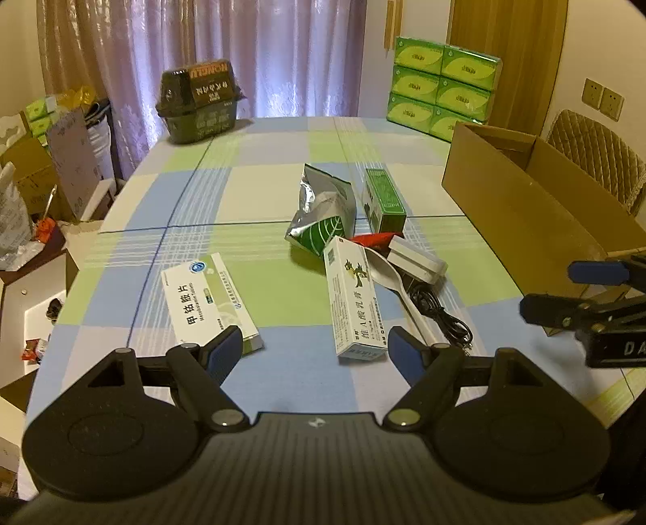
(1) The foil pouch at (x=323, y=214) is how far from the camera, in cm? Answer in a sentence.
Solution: From where the picture was taken, the foil pouch at (x=323, y=214) is about 34.6 cm away.
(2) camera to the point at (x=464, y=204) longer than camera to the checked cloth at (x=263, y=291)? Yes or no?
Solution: Yes.
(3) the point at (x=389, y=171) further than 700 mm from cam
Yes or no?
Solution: No.
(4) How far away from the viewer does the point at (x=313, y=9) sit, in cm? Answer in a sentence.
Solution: The point at (x=313, y=9) lies at roughly 110.6 cm from the camera.
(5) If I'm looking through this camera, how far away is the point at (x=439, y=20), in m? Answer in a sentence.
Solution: From the viewpoint of this photo, the point at (x=439, y=20) is 0.612 m away.
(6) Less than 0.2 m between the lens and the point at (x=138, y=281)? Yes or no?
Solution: No.
